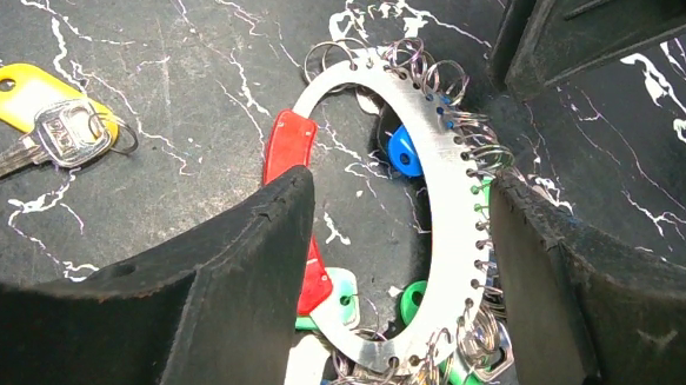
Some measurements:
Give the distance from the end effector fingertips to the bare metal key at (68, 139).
12.5 cm.

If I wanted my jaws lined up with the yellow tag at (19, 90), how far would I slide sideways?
14.0 cm to the left.

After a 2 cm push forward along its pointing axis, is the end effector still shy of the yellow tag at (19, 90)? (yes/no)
Yes.

